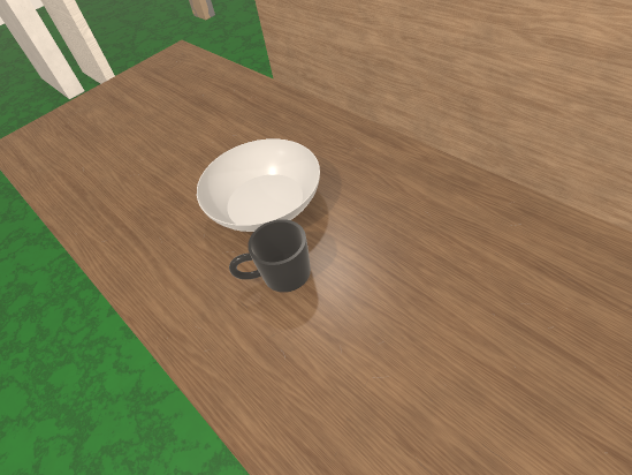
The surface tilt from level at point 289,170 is 43 deg.
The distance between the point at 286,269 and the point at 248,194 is 20.7 cm.
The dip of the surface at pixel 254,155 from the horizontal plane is 58 deg.
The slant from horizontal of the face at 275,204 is 0 deg.
